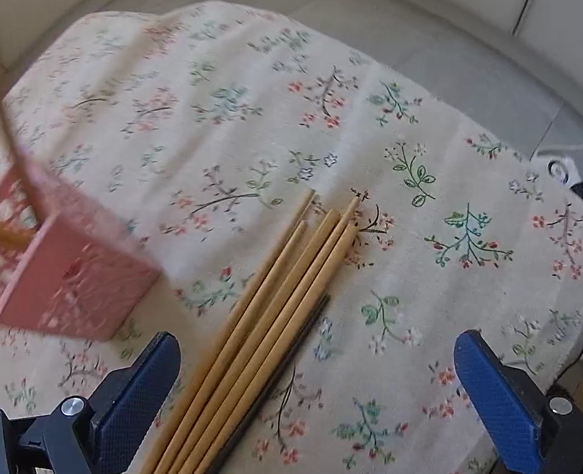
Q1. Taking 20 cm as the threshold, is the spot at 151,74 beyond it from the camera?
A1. Yes.

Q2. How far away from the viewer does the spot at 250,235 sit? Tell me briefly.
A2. 20.9 cm, roughly.

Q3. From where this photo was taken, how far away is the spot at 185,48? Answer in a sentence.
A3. The spot at 185,48 sits about 28.1 cm away.

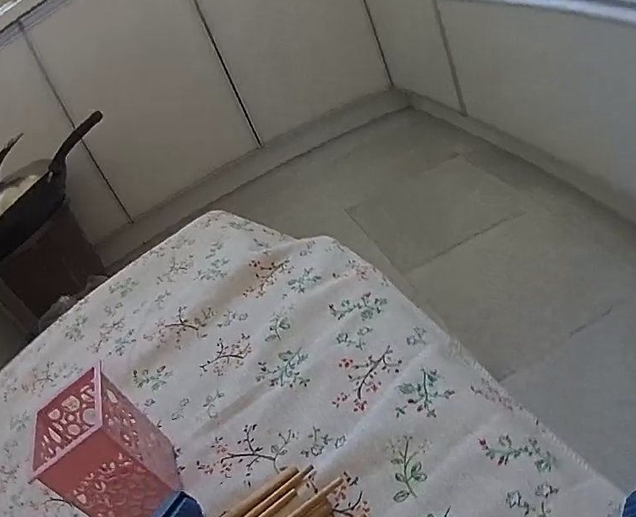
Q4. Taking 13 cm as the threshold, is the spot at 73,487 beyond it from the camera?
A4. Yes.

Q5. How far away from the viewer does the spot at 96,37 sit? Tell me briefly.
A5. 112.2 cm, roughly.

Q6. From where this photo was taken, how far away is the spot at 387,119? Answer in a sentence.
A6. The spot at 387,119 sits about 145.1 cm away.

